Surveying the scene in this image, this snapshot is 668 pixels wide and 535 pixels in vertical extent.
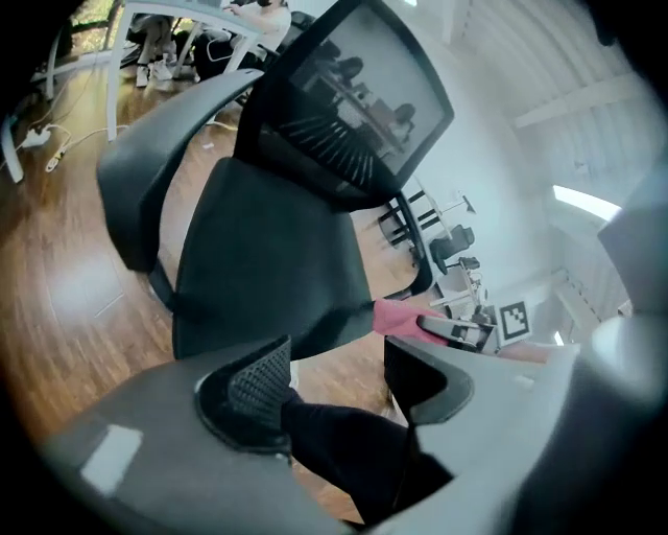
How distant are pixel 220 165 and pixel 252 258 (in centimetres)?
22.0

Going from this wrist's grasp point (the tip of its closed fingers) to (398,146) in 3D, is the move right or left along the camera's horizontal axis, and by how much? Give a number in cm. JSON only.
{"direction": "right", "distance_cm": 15.5}

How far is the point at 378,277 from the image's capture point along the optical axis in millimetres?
1468

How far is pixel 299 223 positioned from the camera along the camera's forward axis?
1.132 ft

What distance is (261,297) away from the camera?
0.229 meters

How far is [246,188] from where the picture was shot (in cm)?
27.9

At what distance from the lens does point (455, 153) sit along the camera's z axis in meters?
1.775

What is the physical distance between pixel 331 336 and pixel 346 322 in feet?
0.172

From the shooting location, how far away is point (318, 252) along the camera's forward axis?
35.3 centimetres

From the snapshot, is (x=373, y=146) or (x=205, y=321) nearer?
(x=205, y=321)

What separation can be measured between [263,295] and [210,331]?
0.094 m

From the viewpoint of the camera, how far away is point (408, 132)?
1.059 feet

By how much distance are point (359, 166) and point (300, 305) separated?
0.364 meters

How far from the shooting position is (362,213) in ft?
6.081

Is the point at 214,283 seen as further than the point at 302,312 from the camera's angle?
No

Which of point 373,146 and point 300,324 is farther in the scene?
point 373,146

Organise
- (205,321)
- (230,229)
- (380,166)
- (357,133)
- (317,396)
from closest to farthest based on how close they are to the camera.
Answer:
1. (205,321)
2. (230,229)
3. (357,133)
4. (380,166)
5. (317,396)

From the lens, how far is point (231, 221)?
0.235m

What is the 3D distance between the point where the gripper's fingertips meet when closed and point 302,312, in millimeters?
174

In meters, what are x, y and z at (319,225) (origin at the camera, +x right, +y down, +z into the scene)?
(-0.043, -0.094, 0.394)

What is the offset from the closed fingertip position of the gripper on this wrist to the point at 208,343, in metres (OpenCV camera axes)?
(-0.172, 0.050, 0.044)

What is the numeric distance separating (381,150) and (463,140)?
8.795 feet

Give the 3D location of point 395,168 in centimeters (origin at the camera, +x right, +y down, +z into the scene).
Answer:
(16.4, -26.3, 39.2)

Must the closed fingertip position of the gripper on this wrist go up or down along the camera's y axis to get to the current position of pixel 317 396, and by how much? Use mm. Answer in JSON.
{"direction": "down", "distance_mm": 594}

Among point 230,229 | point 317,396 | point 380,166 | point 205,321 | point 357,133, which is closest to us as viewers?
point 205,321

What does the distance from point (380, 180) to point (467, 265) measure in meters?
2.842

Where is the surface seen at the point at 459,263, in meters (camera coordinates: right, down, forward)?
(2.155, 0.034, 2.357)
